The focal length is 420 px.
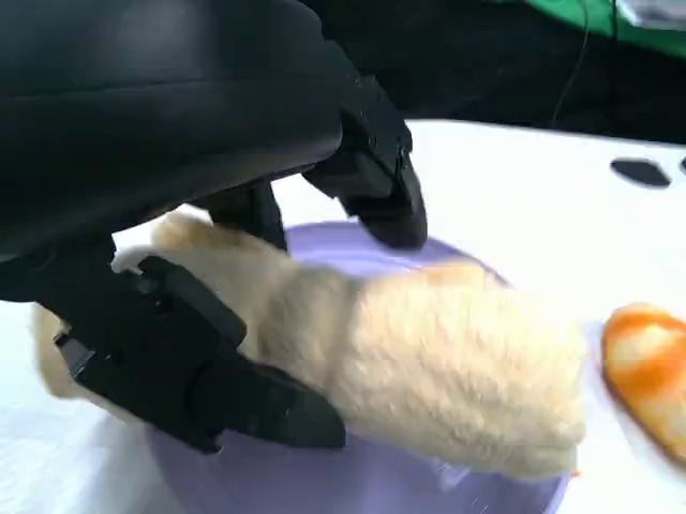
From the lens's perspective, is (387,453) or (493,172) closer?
(387,453)

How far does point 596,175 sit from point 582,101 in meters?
0.384

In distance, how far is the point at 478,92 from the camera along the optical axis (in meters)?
0.749

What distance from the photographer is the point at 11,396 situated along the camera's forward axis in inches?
7.81

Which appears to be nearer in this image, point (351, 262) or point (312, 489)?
point (312, 489)

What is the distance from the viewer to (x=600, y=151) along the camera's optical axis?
1.563 ft

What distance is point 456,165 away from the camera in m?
0.419

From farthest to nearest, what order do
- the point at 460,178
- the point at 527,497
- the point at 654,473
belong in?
the point at 460,178, the point at 654,473, the point at 527,497

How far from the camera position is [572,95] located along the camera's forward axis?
0.726m

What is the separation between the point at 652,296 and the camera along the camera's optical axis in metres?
0.293

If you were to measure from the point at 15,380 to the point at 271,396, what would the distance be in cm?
18.4

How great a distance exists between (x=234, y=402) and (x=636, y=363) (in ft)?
0.713

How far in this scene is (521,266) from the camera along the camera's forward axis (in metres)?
0.307

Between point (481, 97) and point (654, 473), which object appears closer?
point (654, 473)

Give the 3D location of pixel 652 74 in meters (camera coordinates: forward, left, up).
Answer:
(0.689, -0.501, 0.306)

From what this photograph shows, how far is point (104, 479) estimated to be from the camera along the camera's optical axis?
17.4 centimetres

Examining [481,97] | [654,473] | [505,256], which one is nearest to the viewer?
[654,473]

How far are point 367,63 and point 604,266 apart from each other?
0.586 metres

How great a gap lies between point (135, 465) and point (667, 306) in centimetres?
33.2

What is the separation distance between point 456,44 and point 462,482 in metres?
0.719

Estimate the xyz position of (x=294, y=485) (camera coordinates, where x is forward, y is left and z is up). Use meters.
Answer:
(0.175, 0.023, -0.095)

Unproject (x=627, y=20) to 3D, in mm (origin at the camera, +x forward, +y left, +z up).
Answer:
(649, -434, 372)

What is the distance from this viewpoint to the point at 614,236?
347mm
